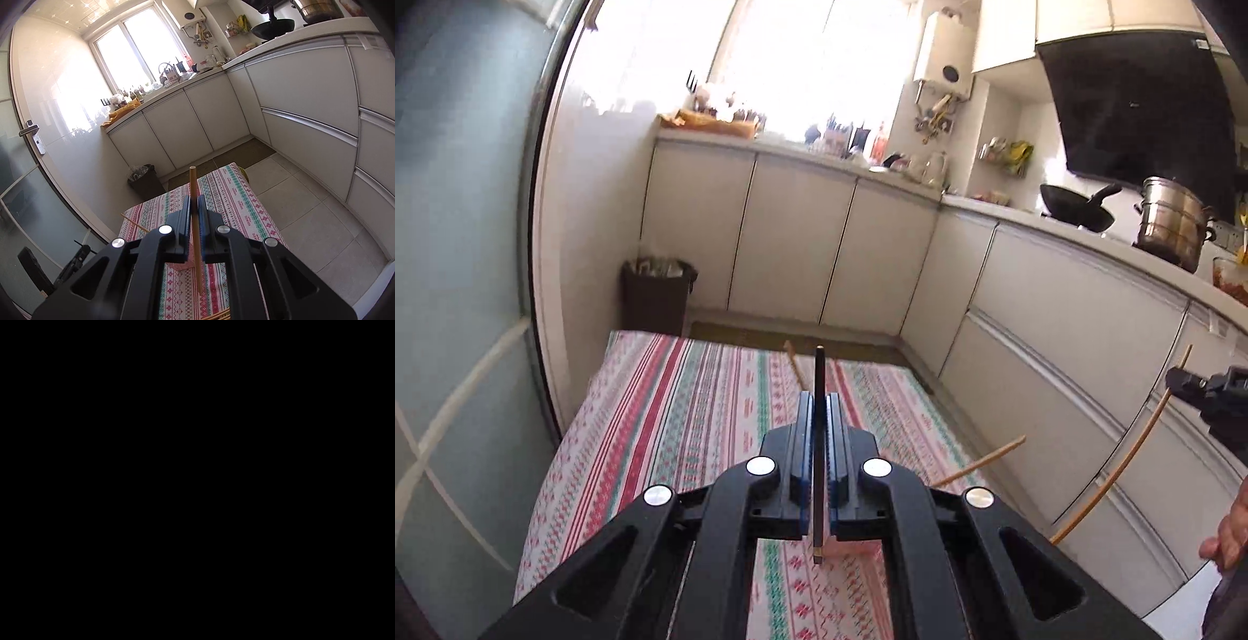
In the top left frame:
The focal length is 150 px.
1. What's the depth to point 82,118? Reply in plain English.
From the viewpoint of this photo, point 82,118 is 90.7 cm away.
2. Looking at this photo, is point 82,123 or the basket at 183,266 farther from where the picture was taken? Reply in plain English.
Of point 82,123 and the basket at 183,266, the more remote from the camera is point 82,123.
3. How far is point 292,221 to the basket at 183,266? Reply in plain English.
The actual distance between point 292,221 and the basket at 183,266 is close to 57.2 cm.
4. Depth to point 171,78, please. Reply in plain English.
The depth of point 171,78 is 155.1 cm.
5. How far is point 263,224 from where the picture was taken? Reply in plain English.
Point 263,224 has a depth from the camera of 36.9 cm.
